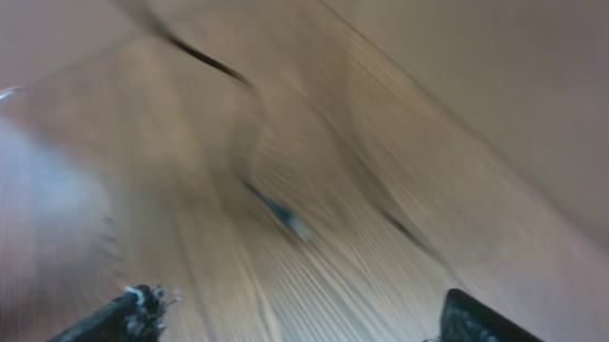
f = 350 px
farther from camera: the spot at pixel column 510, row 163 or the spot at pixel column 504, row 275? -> the spot at pixel column 510, row 163
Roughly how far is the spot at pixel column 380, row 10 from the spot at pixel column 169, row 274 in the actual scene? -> 21.2 inches
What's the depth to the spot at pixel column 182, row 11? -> 33.1 inches
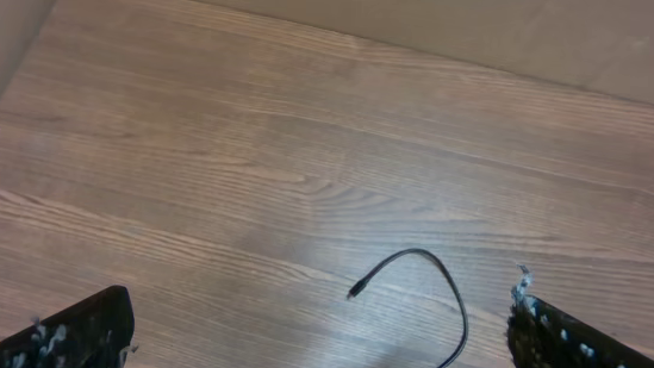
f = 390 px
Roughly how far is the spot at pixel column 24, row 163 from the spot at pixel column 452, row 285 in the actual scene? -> 24.5 inches
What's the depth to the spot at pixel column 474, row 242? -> 21.3 inches
